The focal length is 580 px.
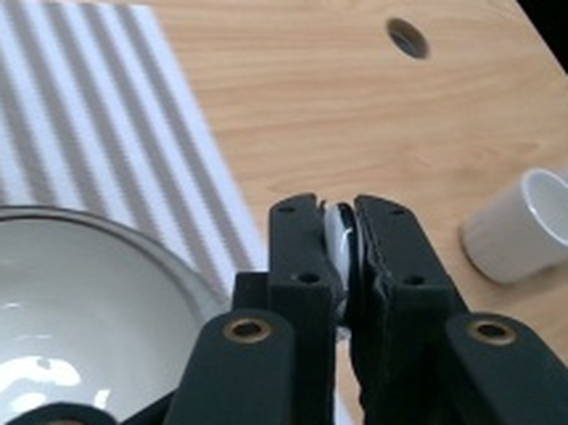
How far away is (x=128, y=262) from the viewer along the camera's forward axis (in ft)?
0.714

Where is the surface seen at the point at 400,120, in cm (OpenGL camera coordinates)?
(9.5, 7.5, -47.0)

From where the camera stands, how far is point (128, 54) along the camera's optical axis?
1.205 ft

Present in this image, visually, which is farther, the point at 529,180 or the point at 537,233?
the point at 529,180

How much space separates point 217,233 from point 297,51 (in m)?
0.188

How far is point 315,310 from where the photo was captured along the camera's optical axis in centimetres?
8.3

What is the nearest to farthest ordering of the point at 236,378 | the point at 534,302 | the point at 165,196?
the point at 236,378, the point at 165,196, the point at 534,302

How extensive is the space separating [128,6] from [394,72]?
8.98 inches

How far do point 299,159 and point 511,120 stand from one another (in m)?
0.274

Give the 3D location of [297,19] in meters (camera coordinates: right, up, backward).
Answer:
(0.011, 0.154, -0.472)

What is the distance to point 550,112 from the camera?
23.92 inches

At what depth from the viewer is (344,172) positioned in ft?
1.331

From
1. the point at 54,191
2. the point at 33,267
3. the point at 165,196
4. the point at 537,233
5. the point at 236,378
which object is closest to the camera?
the point at 236,378

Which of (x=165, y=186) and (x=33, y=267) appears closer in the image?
(x=33, y=267)

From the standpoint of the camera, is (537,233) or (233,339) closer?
(233,339)

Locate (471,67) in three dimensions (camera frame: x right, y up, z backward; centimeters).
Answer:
(18.5, 14.3, -57.1)

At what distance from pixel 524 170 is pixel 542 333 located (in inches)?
6.66

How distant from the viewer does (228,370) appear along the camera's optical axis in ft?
0.222

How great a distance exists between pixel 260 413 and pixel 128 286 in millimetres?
171

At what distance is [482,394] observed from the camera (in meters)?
0.063

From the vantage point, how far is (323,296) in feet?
0.273

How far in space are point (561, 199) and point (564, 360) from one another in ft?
0.397

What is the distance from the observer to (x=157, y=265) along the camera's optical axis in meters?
0.217
